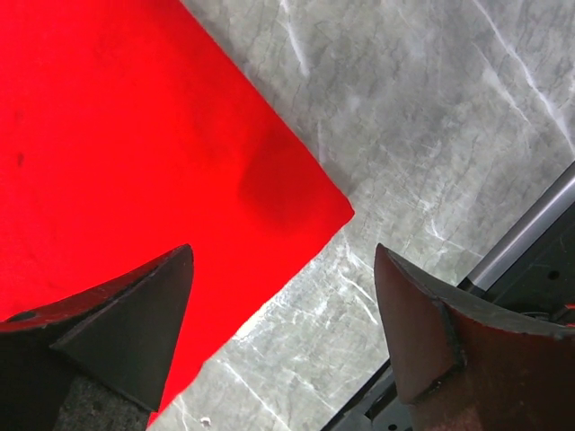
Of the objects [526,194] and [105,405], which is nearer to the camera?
[105,405]

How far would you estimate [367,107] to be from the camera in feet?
0.572

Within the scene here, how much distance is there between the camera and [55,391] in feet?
0.215

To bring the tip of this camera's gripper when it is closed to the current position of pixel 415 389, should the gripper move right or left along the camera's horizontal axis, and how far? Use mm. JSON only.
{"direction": "right", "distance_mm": 39}

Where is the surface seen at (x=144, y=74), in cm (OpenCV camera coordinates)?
(-7.4, -6.8, 17.1)

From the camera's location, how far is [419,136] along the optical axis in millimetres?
178

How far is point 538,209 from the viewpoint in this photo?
0.190 m

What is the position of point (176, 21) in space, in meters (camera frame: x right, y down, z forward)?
(-0.055, -0.089, 0.163)

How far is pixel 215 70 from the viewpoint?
170 millimetres

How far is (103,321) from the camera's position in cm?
8.1

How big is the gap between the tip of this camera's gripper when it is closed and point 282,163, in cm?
5.7

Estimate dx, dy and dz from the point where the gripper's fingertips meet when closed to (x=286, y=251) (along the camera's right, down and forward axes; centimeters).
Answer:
(0.0, 0.3, 5.3)

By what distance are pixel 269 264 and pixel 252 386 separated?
95mm

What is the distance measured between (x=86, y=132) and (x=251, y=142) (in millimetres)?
85

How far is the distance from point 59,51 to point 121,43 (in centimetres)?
3.0

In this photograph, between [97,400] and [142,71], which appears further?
[142,71]

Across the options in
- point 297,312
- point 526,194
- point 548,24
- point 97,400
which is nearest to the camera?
point 97,400

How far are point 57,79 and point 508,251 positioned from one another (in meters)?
0.254

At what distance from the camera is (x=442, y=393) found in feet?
0.261

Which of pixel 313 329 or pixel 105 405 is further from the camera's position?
pixel 313 329

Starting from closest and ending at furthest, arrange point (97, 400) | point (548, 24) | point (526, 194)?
point (97, 400) → point (548, 24) → point (526, 194)

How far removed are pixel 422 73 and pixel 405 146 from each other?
0.036 m

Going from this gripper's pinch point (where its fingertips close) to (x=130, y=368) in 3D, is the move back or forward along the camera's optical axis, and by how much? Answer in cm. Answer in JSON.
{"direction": "back", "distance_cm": 5.6}

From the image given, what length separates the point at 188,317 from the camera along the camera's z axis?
22.0 cm

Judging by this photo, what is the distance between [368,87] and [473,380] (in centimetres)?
14.0

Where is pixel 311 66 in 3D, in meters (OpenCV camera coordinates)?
(0.008, -0.070, 0.169)

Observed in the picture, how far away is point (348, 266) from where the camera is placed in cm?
20.5
